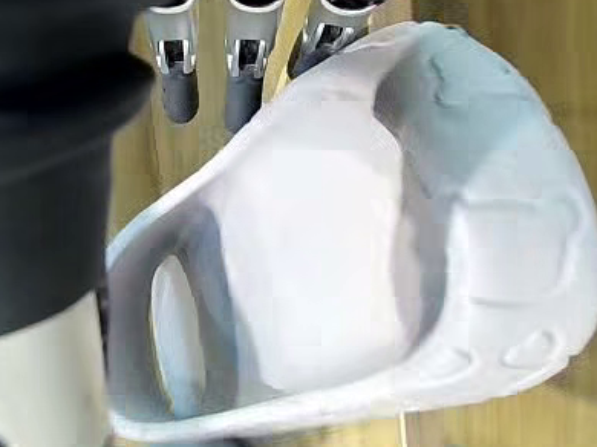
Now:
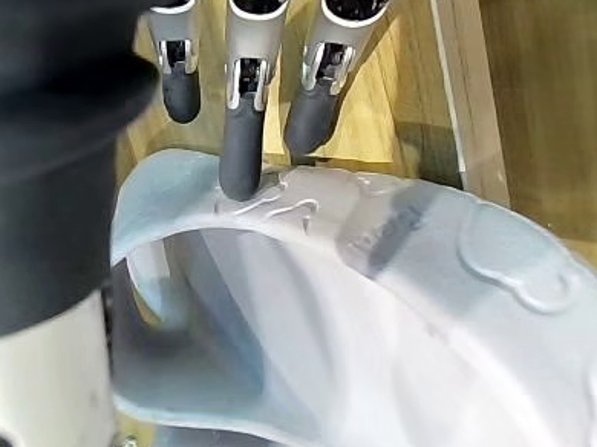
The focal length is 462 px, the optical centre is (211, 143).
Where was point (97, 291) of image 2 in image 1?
on the gripper
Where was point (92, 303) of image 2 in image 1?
on the gripper
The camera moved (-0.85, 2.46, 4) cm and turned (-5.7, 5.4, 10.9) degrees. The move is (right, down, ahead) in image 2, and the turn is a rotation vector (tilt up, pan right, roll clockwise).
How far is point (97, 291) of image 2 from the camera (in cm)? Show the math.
In image 1: it moves with the camera, so can't triangulate
Depth by eye ~ 7.0 cm
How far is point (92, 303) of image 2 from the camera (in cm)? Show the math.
In image 1: it moves with the camera, so can't triangulate
Depth by eye ~ 6.9 cm
